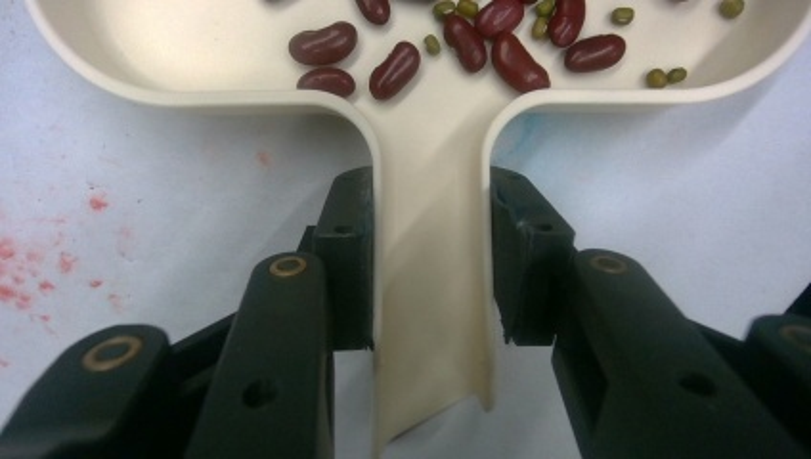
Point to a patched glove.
I don't see the patched glove anywhere in the frame.

